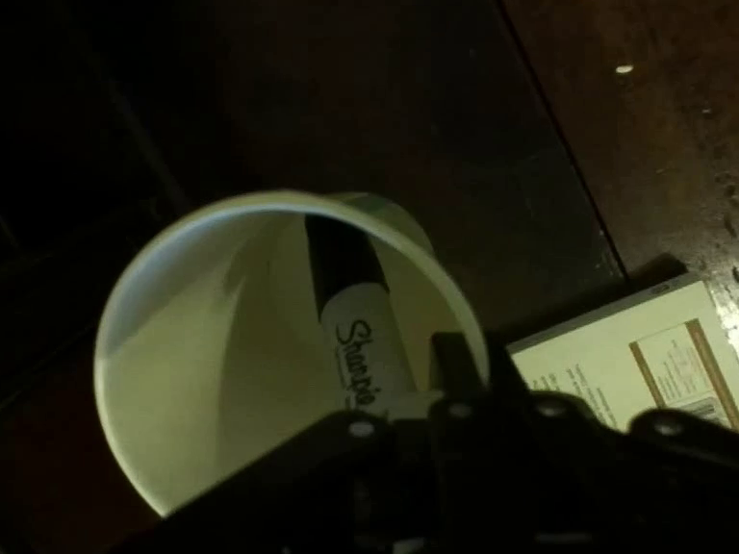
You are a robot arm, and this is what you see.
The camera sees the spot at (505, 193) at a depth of 42cm.
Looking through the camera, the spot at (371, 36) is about 41cm away.
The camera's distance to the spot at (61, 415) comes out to 32cm.
